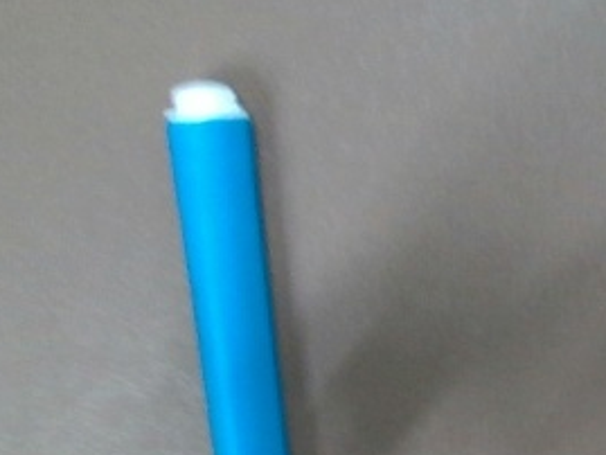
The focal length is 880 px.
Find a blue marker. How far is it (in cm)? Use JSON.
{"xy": [208, 127], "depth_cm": 15.6}
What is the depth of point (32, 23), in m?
0.170
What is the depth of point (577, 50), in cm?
16.1
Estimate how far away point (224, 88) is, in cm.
16.2
